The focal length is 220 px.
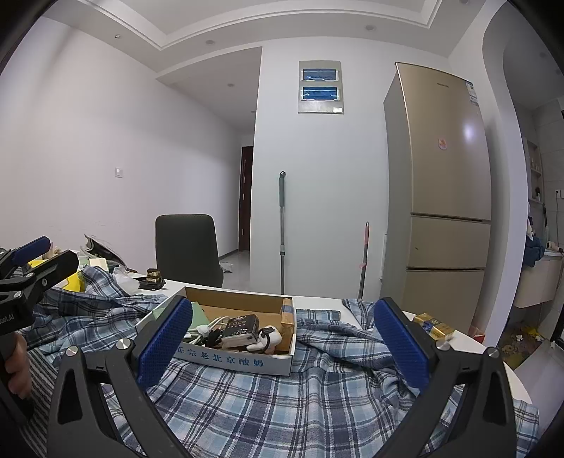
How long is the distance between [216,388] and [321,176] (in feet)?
4.524

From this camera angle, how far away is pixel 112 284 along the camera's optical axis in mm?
367

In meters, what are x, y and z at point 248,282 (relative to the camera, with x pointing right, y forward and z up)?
(-0.442, 2.881, -0.645)

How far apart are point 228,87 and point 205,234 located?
7.046ft

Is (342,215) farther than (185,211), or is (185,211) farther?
(185,211)

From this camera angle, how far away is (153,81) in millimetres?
1636

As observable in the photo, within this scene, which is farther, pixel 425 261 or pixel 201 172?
pixel 201 172

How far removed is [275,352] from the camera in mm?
299

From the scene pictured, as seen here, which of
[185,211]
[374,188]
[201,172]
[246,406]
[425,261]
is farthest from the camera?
[201,172]

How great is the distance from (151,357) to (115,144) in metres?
2.186

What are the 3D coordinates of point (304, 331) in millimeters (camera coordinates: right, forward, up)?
(41, 357, -171)

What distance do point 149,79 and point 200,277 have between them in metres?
2.206

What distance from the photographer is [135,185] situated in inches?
70.36

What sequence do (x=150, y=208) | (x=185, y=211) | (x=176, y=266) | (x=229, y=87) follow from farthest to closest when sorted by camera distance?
(x=185, y=211) → (x=229, y=87) → (x=150, y=208) → (x=176, y=266)

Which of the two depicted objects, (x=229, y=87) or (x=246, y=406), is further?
(x=229, y=87)

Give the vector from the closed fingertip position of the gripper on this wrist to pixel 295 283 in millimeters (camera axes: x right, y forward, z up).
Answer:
(99, 1389, -306)

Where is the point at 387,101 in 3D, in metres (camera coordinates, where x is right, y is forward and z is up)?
(0.696, 1.087, 0.874)

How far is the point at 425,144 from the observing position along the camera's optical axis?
2.569 ft

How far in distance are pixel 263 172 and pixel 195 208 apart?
1801 mm

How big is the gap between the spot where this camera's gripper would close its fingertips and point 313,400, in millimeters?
165

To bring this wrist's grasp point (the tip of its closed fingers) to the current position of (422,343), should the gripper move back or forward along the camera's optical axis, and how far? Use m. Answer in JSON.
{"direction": "back", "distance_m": 0.062}

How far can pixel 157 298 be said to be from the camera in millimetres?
422

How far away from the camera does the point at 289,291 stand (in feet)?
5.029

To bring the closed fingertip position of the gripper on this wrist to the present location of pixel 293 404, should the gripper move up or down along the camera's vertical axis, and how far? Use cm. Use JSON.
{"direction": "down", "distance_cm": 16.1}

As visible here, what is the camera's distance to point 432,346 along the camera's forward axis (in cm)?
6.3

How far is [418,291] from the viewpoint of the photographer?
86.9cm

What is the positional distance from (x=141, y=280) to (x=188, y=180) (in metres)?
2.454
